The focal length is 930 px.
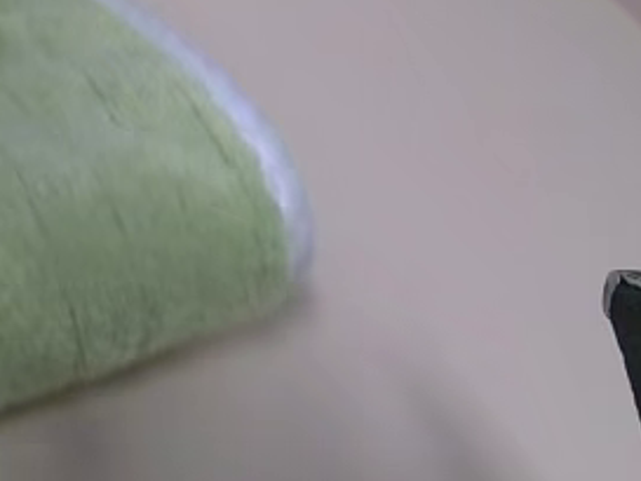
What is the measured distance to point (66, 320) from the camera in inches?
6.31

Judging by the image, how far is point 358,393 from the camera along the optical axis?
193 millimetres

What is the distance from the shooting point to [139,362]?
170mm

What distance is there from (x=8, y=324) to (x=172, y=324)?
0.105 feet

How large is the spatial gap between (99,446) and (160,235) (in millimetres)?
41

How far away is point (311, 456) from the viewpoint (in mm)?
178

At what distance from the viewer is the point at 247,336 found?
18.6 centimetres

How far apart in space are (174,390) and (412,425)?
0.170 ft

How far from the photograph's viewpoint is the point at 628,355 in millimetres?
106

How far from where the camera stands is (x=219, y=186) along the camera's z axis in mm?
184

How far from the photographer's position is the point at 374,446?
18.6cm

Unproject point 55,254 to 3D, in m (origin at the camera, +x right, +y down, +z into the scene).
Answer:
(-0.047, 0.002, 0.162)

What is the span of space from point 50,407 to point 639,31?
1.197 feet

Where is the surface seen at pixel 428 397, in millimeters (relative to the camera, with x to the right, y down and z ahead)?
(22, 33, 201)

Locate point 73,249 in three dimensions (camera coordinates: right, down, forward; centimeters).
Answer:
(-4.4, 0.2, 16.4)

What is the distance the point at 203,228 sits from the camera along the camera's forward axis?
18.0 centimetres
